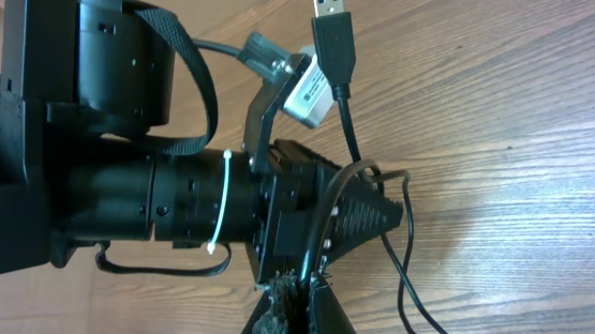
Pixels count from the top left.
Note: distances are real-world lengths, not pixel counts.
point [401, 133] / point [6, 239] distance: 40.7 cm
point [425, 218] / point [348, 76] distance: 27.3 cm
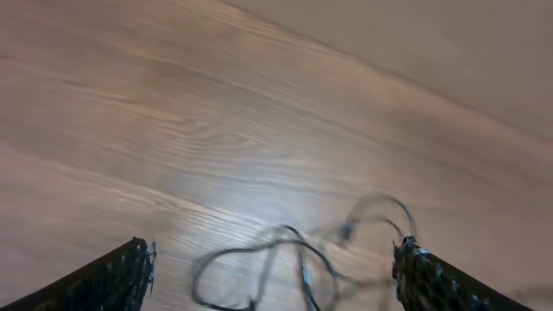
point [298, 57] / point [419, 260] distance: 51.1 cm
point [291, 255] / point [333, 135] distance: 22.2 cm
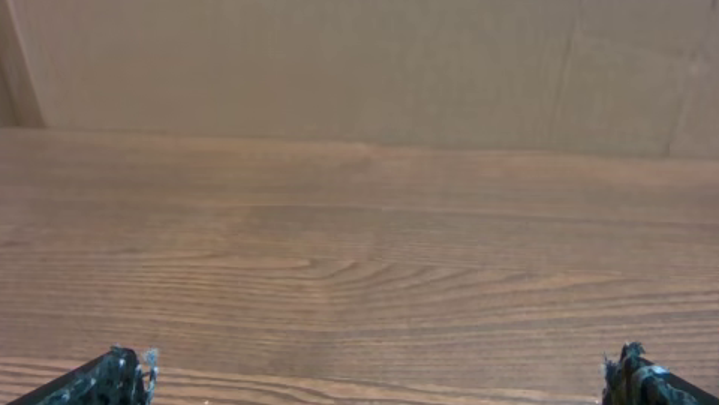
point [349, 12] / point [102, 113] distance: 35.4 cm
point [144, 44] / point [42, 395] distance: 61.0 cm
